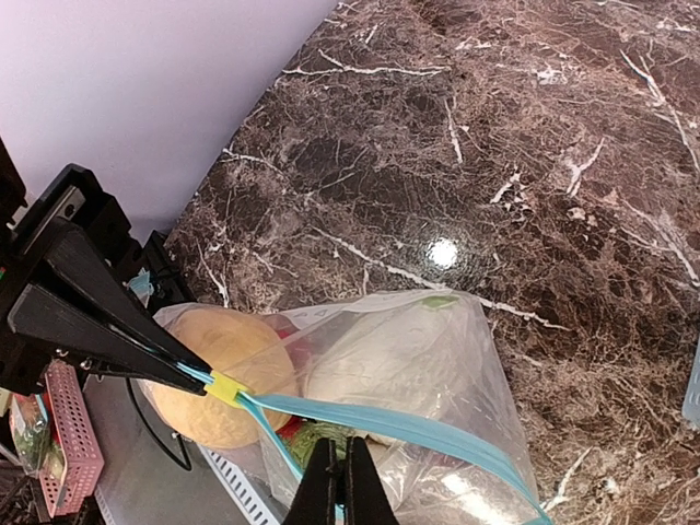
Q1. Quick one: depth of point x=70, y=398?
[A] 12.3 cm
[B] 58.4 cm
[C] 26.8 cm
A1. [B]

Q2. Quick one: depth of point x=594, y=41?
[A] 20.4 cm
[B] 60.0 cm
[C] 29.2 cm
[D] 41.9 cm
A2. [C]

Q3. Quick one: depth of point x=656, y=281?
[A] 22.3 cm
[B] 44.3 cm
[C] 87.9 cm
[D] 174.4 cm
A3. [A]

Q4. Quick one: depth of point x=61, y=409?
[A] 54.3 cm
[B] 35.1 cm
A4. [A]

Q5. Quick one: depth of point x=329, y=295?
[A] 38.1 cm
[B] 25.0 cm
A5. [A]

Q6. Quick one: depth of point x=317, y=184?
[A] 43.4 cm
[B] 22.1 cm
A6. [A]

